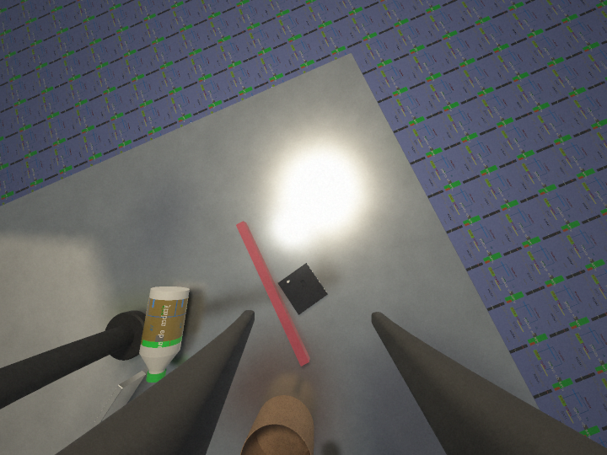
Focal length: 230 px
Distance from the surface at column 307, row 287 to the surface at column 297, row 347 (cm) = 10.7
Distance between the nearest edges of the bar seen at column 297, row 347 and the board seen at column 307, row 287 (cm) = 0.7
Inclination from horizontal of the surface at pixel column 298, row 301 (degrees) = 0
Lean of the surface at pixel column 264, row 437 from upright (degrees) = 90
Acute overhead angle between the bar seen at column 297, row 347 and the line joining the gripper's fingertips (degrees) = 62
